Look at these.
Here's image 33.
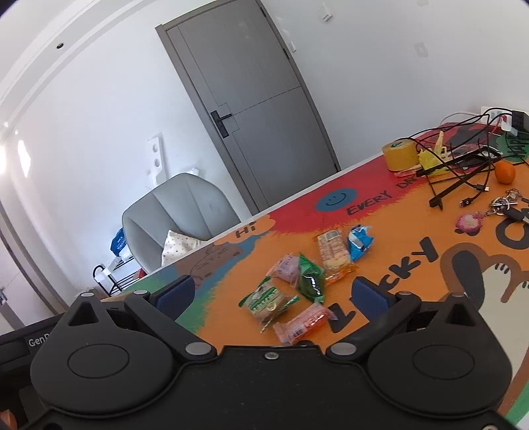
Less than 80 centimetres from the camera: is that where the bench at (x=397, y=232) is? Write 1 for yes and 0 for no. 1
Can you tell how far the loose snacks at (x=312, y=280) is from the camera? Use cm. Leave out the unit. 29
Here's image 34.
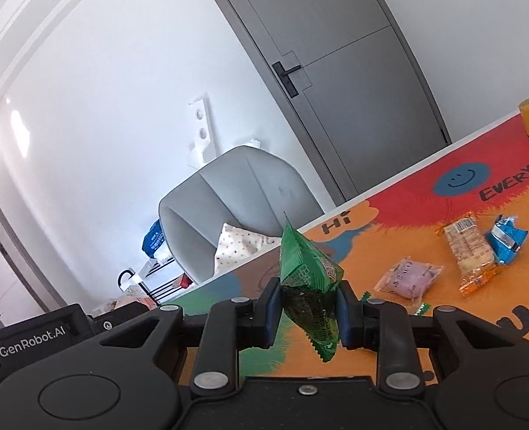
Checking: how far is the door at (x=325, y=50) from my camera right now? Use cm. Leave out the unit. 170
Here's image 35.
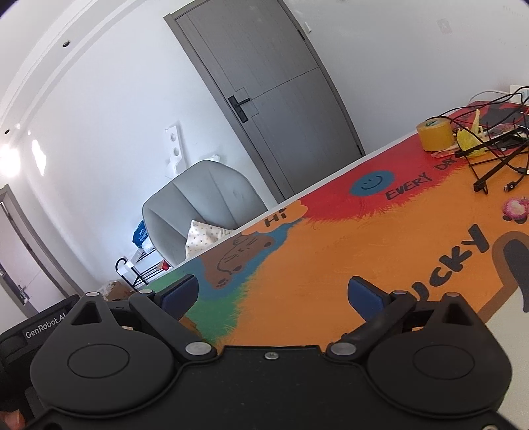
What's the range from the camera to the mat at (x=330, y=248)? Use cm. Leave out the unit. 36
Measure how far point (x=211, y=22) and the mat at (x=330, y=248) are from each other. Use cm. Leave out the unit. 195
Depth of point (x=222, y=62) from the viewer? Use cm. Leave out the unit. 157
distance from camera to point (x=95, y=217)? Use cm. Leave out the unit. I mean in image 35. 196
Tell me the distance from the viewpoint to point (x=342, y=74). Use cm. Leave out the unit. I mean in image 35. 148
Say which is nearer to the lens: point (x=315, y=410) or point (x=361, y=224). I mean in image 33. point (x=315, y=410)
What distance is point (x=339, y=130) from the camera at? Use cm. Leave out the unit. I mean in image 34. 187
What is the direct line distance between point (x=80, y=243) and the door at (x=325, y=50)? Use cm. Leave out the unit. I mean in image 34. 228
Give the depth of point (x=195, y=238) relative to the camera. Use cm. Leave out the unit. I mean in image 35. 91
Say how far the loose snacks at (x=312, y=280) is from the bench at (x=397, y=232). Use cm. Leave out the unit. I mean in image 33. 15
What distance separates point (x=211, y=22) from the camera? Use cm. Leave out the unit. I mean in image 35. 142
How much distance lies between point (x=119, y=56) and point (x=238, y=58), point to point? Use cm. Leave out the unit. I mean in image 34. 81
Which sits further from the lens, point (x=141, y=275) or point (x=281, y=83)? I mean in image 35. point (x=141, y=275)
